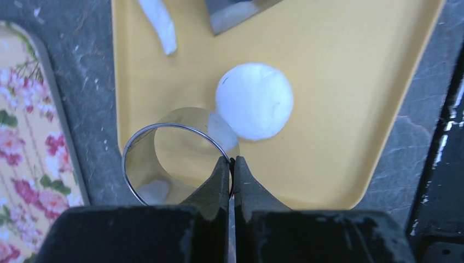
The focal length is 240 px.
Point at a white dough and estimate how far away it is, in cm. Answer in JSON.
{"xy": [253, 92], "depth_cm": 17.8}
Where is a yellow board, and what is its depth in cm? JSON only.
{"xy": [343, 46], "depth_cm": 16.9}
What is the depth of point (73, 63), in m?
0.213
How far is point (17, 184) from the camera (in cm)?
27.2
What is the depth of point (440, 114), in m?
0.176
